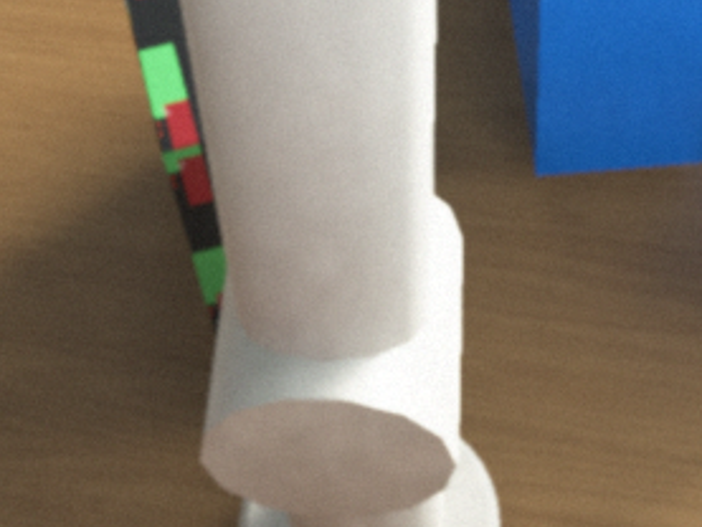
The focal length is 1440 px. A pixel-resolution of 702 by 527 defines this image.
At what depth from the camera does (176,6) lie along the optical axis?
550 millimetres

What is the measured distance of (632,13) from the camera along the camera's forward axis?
0.644 m

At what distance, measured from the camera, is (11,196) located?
0.760 meters

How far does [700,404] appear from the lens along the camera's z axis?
0.654 meters

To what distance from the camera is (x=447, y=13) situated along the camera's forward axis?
0.811 metres

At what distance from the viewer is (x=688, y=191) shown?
72.4cm
